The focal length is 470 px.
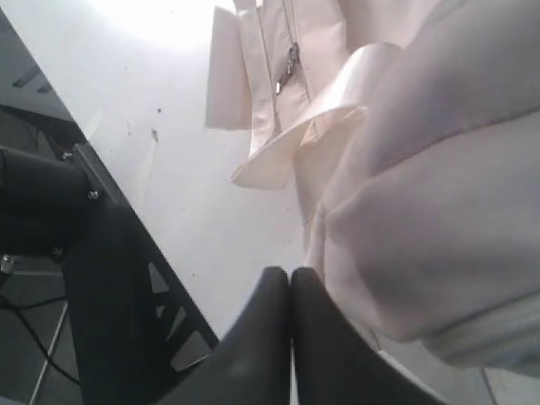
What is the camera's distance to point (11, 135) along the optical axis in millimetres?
2726

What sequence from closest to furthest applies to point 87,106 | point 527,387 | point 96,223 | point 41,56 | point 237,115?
point 527,387 < point 237,115 < point 96,223 < point 87,106 < point 41,56

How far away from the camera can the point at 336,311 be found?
95mm

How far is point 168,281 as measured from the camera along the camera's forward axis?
0.553 meters

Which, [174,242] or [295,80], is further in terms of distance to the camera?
[174,242]

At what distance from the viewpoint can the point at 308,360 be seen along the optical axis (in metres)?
0.079

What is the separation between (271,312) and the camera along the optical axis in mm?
94

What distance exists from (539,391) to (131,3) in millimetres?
558

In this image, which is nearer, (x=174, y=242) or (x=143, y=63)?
(x=174, y=242)

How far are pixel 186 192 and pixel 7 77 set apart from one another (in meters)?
1.631

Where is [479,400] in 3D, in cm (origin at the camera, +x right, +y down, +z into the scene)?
(11.0, 10.4, 25.2)

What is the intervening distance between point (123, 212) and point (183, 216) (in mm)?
87

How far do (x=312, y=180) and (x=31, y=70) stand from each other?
5.948ft

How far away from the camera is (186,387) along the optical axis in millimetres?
72

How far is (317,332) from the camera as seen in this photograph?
0.283 ft

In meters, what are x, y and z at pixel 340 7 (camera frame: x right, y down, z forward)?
(0.040, -0.110, 0.259)

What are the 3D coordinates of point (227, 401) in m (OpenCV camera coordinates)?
(-0.006, 0.027, 0.066)

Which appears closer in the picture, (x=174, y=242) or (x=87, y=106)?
(x=174, y=242)

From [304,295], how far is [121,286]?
17.47 inches

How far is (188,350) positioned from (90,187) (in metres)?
0.235

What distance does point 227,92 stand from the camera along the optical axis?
39.1cm

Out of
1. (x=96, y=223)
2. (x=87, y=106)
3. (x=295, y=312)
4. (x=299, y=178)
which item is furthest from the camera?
(x=87, y=106)

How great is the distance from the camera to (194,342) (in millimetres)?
604
